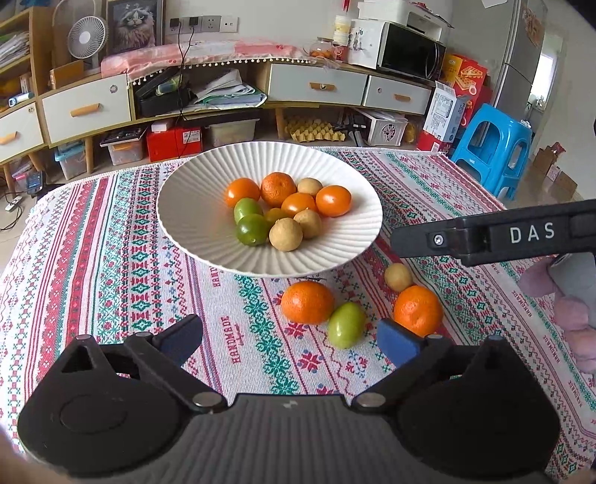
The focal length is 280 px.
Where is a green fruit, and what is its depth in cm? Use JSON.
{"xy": [346, 321], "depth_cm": 18.3}
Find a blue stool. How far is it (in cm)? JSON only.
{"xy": [489, 158], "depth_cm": 117.5}
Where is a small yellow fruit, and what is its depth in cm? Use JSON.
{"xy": [398, 276], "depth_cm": 22.8}
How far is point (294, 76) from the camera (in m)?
0.948
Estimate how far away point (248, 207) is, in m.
0.244
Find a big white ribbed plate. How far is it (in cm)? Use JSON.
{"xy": [195, 217], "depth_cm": 23.8}
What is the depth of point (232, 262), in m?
0.193
